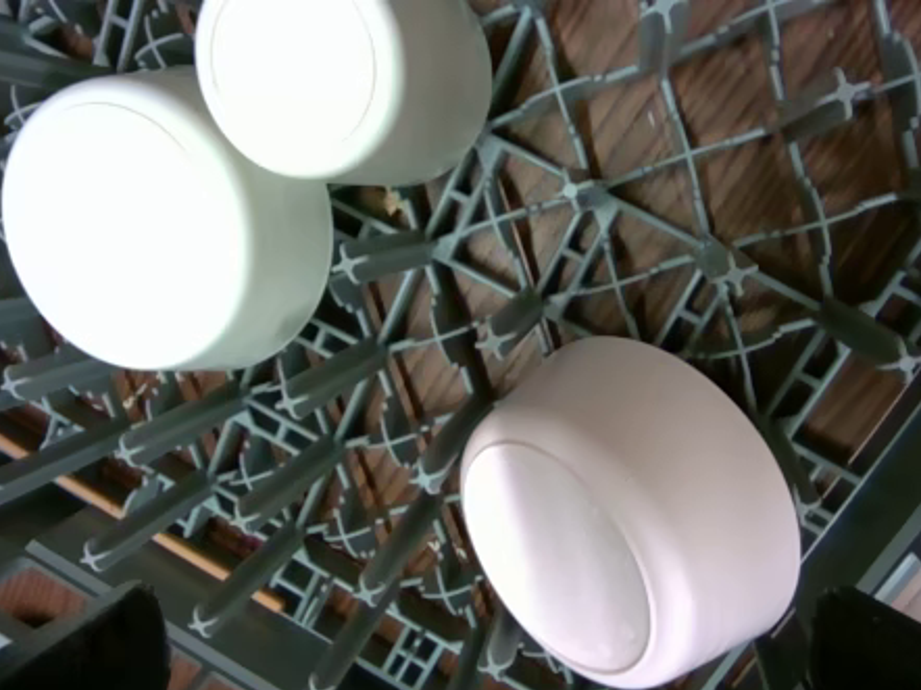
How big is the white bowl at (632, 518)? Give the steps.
Physical span ≈ 10.4 cm
Edges: (548, 362), (706, 660)
Span in pixels = √((706 − 548)² + (660 − 362)²) = 337 px
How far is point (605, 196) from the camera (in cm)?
26.5
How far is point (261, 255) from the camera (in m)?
0.225
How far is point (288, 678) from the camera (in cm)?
31.8
